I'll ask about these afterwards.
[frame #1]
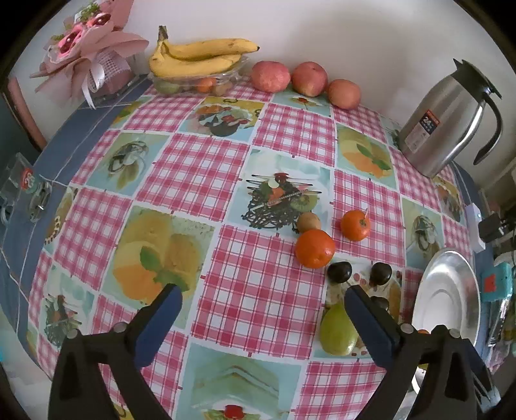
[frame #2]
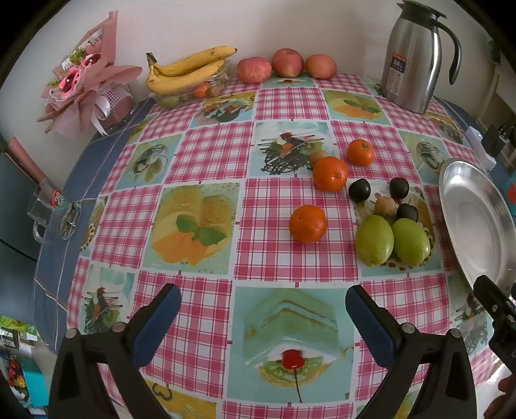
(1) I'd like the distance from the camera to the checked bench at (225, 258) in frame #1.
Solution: Estimated at 200 mm.
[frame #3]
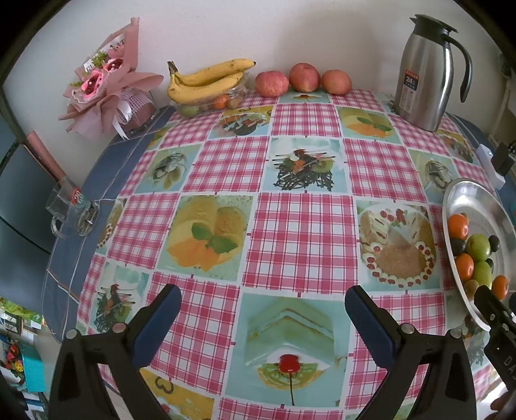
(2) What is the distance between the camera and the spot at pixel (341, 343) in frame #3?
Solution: I'd say 157 mm.
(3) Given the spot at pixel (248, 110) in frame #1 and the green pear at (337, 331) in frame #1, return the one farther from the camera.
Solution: The spot at pixel (248, 110) in frame #1.
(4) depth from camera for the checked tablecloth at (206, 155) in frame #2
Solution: That's 272 mm.
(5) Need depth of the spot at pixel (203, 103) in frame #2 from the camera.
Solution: It's roughly 348 mm from the lens.
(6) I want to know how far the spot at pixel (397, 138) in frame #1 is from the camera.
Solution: Somewhere near 326 mm.
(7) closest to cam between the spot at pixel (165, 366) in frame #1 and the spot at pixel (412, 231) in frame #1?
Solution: The spot at pixel (165, 366) in frame #1 sits closer.
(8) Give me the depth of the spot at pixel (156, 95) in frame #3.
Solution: About 463 mm.
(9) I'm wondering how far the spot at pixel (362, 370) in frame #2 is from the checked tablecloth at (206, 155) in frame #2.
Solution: Roughly 328 mm.
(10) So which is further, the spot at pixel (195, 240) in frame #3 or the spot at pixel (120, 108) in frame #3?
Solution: That would be the spot at pixel (120, 108) in frame #3.
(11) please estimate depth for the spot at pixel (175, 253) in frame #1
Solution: Estimated at 196 mm.
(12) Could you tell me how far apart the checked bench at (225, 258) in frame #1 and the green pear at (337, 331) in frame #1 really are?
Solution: Looks like 131 mm.
